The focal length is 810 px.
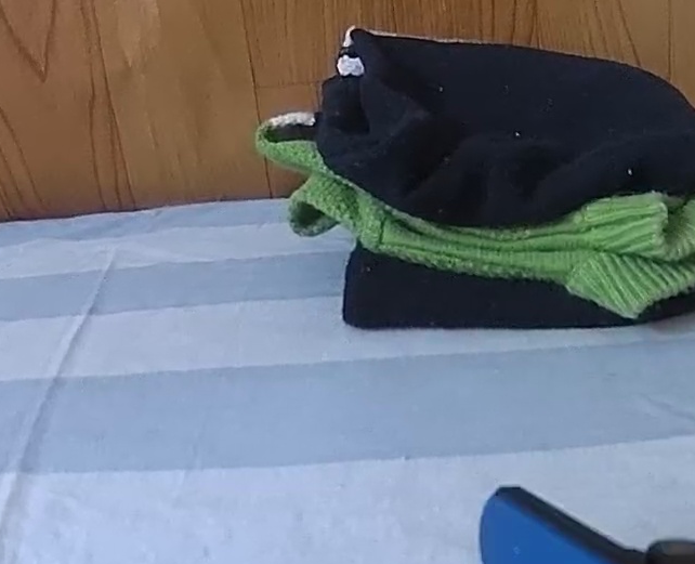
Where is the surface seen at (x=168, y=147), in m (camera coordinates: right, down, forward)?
(-0.108, -0.083, 0.481)

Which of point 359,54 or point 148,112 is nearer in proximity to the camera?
point 359,54

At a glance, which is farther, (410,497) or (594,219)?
(594,219)

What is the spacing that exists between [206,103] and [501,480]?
12.94 inches

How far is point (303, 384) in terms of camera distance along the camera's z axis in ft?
0.893

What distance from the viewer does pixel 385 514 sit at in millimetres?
206

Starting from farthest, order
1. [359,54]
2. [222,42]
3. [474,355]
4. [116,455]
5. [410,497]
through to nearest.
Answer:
[222,42]
[359,54]
[474,355]
[116,455]
[410,497]

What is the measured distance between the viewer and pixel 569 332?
0.286 m

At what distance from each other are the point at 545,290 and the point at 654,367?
51 millimetres

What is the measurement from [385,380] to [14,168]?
0.325 meters

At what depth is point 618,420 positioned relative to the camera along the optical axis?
9.25 inches

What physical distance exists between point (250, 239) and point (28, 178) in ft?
0.568

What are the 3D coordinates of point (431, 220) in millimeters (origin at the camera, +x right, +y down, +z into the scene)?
(31, -23, 298)

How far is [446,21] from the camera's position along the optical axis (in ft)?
1.511

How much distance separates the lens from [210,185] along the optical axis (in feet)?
1.618

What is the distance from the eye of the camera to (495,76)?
36.9 cm

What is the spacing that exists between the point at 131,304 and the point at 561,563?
0.271 meters

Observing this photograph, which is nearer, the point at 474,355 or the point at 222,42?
the point at 474,355

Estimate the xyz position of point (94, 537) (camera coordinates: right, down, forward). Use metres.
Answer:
(-0.067, 0.070, 0.203)

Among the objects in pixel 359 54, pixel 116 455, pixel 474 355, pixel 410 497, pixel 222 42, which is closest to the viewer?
pixel 410 497

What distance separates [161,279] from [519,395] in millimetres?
192

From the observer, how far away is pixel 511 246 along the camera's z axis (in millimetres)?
293

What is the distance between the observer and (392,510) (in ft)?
0.678
